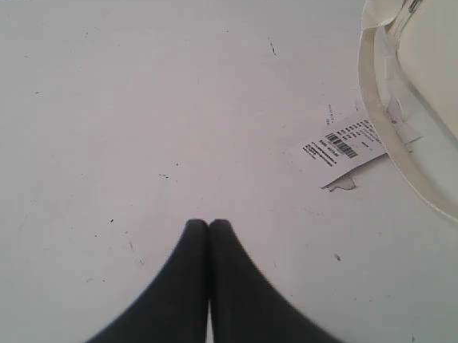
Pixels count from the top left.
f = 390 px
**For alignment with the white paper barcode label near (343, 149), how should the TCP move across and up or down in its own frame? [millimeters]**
right: 116 mm, then down: 48 mm

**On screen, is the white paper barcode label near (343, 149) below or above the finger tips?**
above

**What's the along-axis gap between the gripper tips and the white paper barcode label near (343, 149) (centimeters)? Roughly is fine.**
21 cm

